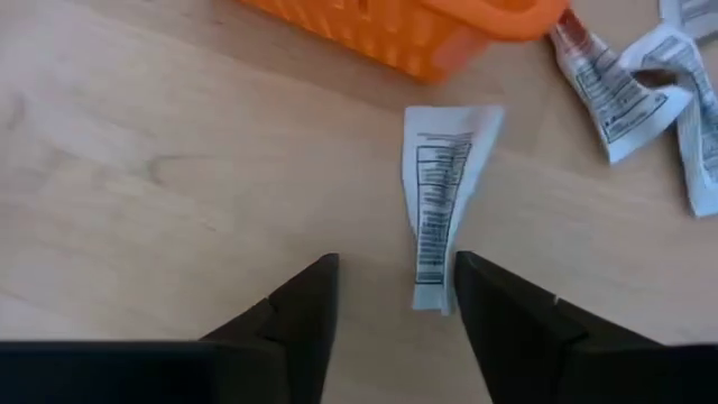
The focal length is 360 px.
To avoid the small white packet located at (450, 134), does the gripper go right or left? Answer: left
If the gripper has to reach the small white packet, which way should it move vertically in the image, up or down? Answer: up
Moving 40 millimeters along the pointing direction, do the gripper's fingertips undershoot the small white packet? Answer: No.
